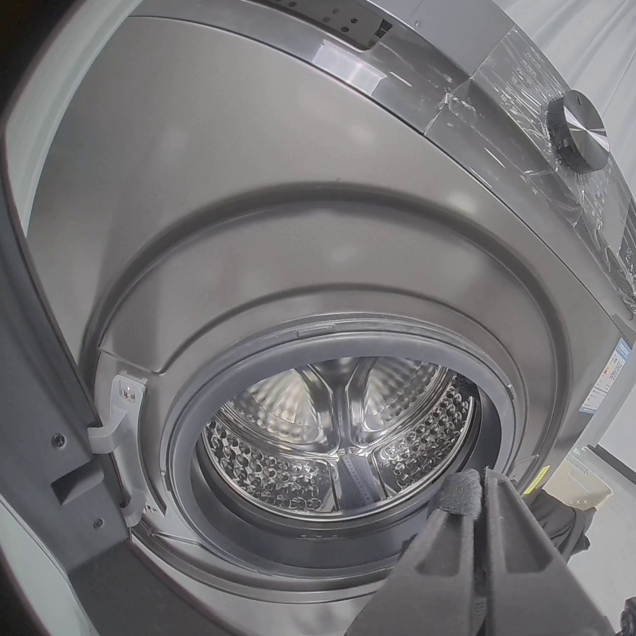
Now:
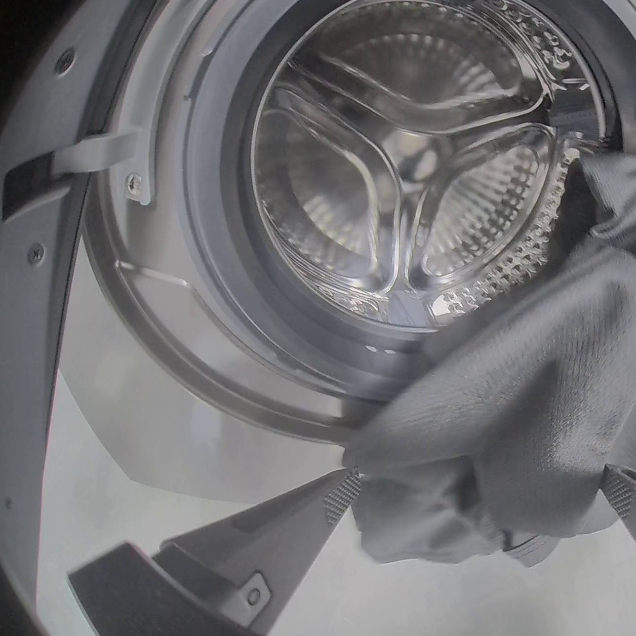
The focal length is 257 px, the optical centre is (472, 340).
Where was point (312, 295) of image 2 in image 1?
[270, 513]
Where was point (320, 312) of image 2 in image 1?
[278, 525]
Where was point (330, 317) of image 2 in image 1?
[285, 526]
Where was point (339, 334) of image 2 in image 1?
[294, 536]
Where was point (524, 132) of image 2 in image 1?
hidden
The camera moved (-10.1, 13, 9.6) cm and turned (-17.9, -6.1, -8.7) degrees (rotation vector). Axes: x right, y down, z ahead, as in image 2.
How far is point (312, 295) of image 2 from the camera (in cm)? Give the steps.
Match in image 1: (270, 513)
Lens distortion: too large to triangulate
Depth ≈ 19.8 cm
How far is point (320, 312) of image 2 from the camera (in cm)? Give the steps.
Match in image 1: (278, 525)
Lens distortion: too large to triangulate
Depth ≈ 20.1 cm
